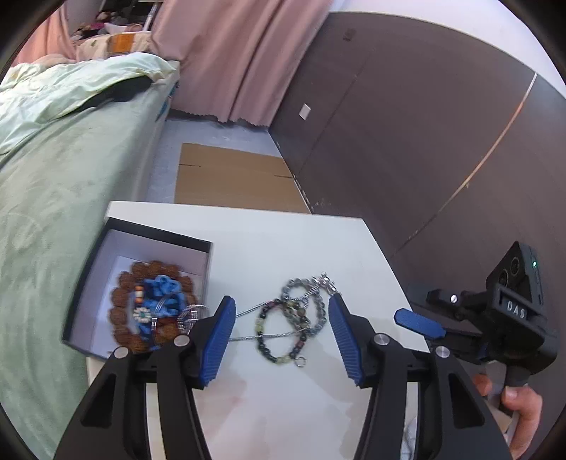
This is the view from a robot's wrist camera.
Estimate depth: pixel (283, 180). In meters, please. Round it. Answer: 1.3
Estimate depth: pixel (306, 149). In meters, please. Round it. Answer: 1.2
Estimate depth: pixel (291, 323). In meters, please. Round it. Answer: 0.2
